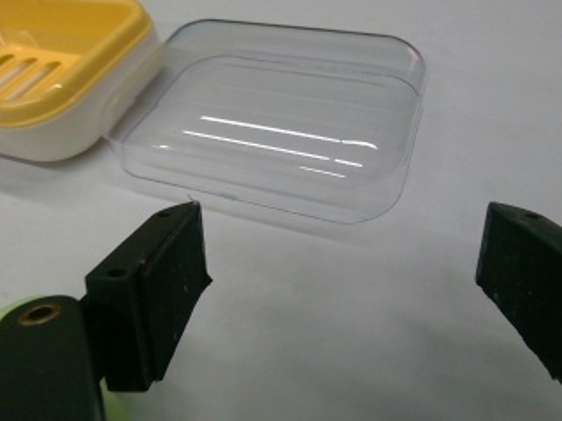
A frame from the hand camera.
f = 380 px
What's the depth to the spot at (466, 311)? 11.8 centimeters
What's the depth to the spot at (273, 149)? 17.1 centimeters
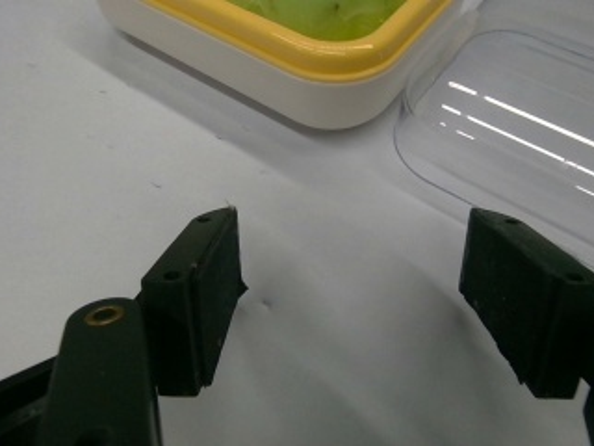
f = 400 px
What's the depth to the spot at (71, 223)? 12.7 centimeters
What's the depth to the spot at (446, 78)? 15.3 centimeters
